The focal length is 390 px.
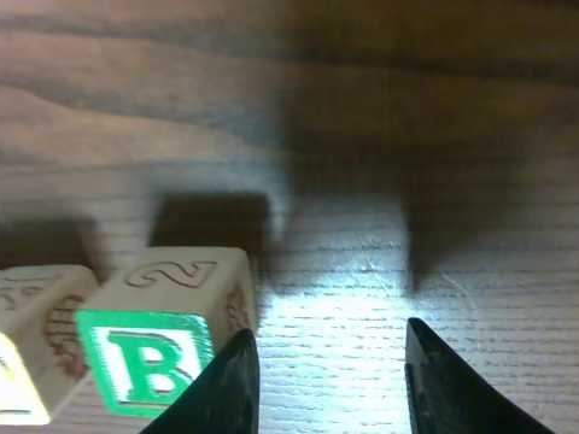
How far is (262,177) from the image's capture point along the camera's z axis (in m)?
0.099

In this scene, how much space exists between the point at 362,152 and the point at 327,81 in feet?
0.059

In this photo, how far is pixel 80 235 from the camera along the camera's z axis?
0.116 metres

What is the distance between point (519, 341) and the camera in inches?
4.01

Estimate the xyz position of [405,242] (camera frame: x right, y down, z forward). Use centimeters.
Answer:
(3.0, 0.7, 9.8)

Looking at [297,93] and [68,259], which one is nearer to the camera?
[297,93]

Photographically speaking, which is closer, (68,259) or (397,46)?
(397,46)

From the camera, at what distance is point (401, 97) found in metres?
0.085

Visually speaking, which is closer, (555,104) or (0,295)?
(555,104)

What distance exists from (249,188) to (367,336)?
0.176 feet

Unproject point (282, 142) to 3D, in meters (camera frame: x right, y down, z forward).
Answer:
(-0.001, -0.018, 0.095)

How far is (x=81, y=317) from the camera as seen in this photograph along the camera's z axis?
0.087m

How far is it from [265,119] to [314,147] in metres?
0.013

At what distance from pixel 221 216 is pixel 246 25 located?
4.7 cm

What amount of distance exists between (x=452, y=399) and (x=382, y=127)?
0.057 metres

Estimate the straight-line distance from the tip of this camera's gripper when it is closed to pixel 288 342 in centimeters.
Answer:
2.3

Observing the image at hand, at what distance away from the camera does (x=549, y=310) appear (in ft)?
0.317

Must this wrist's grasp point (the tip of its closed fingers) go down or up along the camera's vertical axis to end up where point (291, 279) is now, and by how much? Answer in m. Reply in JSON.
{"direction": "up", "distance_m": 0.017}

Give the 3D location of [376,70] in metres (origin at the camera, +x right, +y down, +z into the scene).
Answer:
(0.019, -0.032, 0.084)

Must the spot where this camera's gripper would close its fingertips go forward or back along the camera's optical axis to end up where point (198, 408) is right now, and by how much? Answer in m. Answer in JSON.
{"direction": "back", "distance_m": 0.032}

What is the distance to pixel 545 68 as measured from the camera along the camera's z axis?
7.7 cm

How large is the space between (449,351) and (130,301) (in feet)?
0.221

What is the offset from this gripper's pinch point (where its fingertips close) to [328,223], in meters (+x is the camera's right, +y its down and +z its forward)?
(0.003, -0.033, 0.005)

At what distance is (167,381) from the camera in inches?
3.54

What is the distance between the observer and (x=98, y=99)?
10.0 cm
